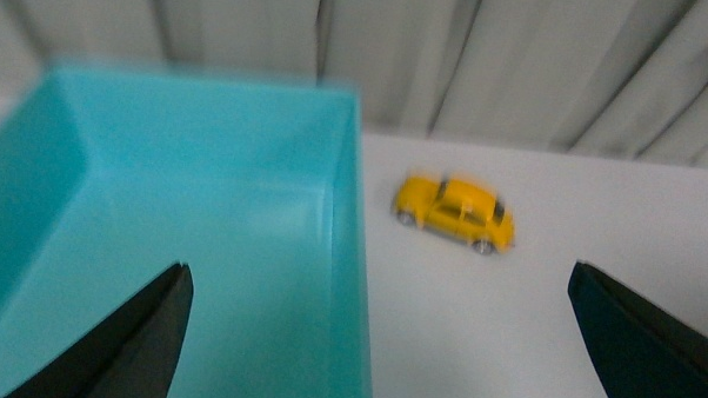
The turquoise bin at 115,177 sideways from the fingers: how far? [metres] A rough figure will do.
Left by 0.20 m.
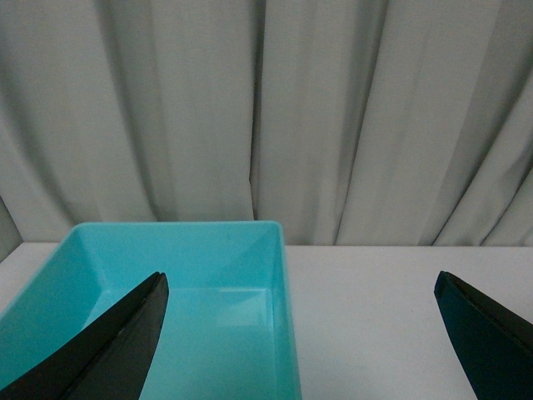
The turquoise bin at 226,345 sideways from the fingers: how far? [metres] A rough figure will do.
Left by 0.05 m.
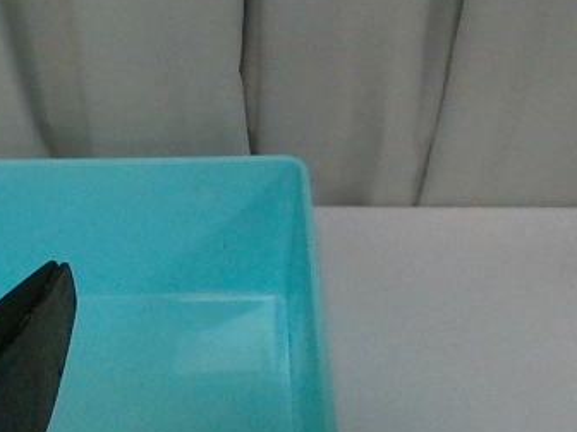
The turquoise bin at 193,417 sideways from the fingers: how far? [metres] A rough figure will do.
Left by 0.05 m.
